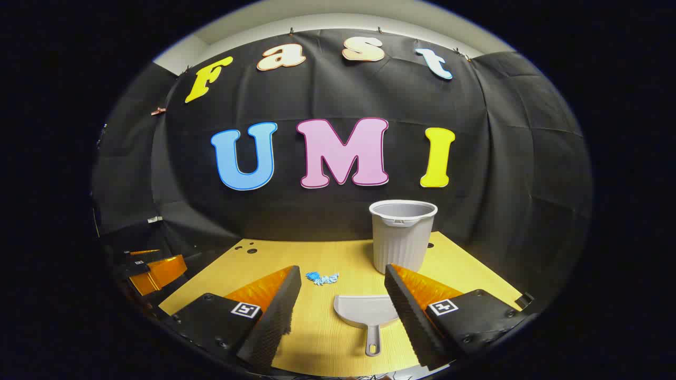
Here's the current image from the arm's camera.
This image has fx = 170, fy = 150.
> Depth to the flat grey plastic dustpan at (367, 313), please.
I'd say 31.1 centimeters.
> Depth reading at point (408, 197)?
Roughly 70.0 centimeters.
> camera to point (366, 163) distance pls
64.8 centimeters, roughly.
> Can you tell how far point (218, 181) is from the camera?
I'd say 62.9 centimeters.
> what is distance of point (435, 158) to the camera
About 66.0 centimeters from the camera.
